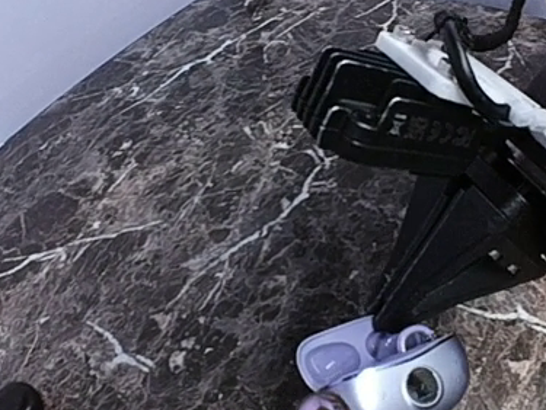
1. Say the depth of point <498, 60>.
516 mm
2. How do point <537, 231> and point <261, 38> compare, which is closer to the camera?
Point <537, 231>
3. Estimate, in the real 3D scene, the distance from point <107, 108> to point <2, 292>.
257 mm
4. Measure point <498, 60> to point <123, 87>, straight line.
448 mm
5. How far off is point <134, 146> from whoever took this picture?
495 mm
